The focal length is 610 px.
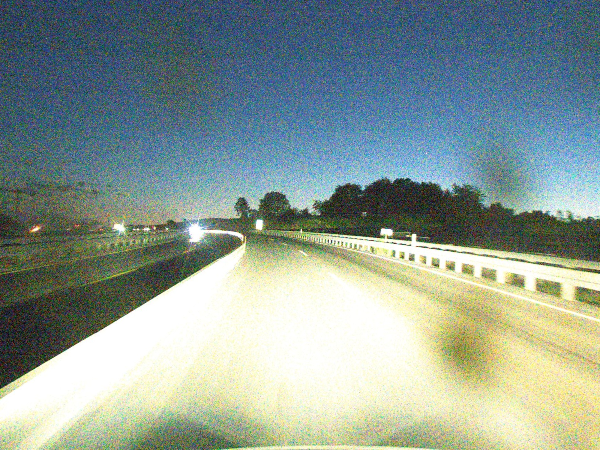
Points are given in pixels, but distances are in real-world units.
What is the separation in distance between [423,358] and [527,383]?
1324 millimetres

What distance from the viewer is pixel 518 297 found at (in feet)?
43.3

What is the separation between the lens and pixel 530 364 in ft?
22.2

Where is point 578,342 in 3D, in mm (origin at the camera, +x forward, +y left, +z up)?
(8090, -3731, -1495)

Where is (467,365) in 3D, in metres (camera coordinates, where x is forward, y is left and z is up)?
(6.70, -1.85, -1.48)

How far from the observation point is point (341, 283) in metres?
15.9

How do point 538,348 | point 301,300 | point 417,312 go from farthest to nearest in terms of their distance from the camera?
point 301,300
point 417,312
point 538,348

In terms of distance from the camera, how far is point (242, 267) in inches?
849

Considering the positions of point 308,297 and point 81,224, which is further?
point 81,224

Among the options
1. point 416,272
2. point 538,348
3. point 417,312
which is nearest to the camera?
point 538,348

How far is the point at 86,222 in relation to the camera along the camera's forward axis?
101 ft

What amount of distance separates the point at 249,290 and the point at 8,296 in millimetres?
5037

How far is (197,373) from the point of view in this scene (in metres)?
6.16

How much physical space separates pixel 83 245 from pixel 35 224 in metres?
3.77

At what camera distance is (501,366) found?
21.7 ft

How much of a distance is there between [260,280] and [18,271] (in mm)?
8003

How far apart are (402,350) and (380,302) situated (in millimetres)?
4795

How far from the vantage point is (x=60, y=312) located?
10435mm

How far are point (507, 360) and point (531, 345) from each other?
1055 millimetres

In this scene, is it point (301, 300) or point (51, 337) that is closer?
point (51, 337)

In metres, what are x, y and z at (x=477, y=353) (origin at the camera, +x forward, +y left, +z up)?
(7.23, -2.13, -1.47)

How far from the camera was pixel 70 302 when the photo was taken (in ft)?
38.2
